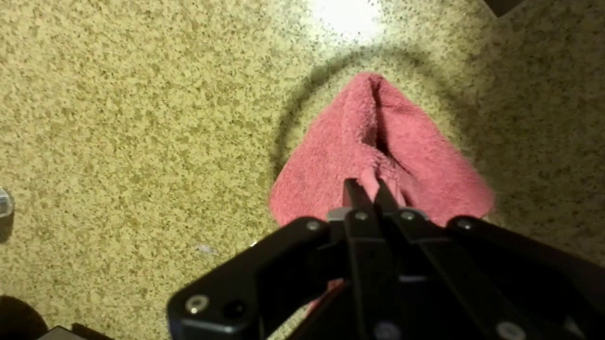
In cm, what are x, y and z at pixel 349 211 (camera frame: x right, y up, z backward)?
(1.7, -1.6, -13.3)

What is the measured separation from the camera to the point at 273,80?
0.31m

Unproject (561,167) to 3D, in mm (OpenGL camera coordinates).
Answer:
(198, 3, -268)

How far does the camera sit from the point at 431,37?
0.27 metres

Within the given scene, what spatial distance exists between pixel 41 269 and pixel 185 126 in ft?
0.85

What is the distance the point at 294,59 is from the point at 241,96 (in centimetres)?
5.9

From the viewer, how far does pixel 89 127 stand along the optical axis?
0.36 metres

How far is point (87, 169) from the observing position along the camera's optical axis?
0.37 meters

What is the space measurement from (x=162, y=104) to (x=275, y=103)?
114 mm

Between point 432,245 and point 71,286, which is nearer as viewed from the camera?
point 432,245

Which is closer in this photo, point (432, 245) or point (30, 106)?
point (432, 245)

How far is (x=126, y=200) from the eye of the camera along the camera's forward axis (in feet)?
1.19

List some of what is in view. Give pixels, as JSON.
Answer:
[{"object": "pink towel", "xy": [335, 153]}]

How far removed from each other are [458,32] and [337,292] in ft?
0.82

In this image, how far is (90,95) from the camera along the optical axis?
35.4 cm

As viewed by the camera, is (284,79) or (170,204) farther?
(170,204)

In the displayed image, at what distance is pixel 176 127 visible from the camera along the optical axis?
13.30 inches

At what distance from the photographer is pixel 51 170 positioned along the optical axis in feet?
1.25
